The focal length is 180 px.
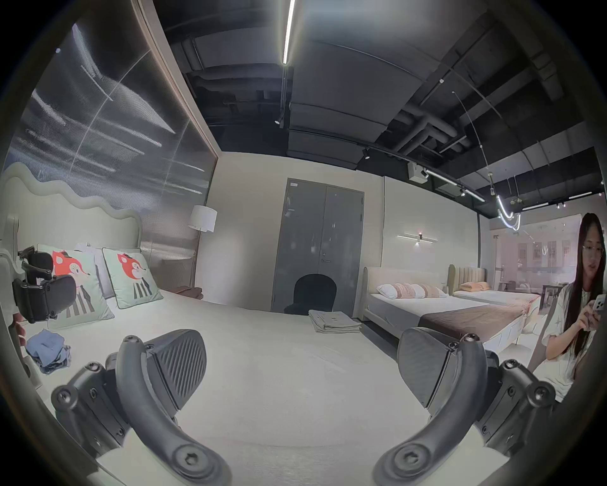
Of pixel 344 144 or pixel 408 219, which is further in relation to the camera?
pixel 408 219

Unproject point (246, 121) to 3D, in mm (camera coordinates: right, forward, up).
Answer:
(-1191, 3048, 2545)

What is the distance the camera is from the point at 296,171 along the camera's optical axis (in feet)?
10.096

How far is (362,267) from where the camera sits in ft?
10.070

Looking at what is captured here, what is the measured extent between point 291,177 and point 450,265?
13.425 feet

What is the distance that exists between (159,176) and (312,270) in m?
2.591

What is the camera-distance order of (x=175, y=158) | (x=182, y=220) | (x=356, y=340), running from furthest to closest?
1. (x=182, y=220)
2. (x=175, y=158)
3. (x=356, y=340)

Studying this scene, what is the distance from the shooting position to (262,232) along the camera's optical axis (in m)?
2.910

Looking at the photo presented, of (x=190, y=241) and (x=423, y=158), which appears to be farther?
(x=423, y=158)

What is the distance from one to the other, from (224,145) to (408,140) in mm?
3628

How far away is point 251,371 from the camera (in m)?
0.532

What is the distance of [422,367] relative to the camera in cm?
11.2

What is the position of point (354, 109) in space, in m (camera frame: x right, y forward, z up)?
(0.624, 1.748, 1.642)

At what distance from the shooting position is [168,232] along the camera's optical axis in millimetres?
1847

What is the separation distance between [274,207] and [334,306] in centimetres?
199.7

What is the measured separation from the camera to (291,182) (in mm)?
3055

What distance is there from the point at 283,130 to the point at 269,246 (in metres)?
2.308

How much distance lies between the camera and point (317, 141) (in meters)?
2.563

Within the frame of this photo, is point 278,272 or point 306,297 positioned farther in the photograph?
point 278,272

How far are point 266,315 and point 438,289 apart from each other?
10.421ft

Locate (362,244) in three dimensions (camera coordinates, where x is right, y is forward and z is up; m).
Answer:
(1.051, 3.121, -0.003)

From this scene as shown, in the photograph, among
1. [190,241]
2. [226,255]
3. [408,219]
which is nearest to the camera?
[190,241]

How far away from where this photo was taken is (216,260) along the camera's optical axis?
2.762 metres
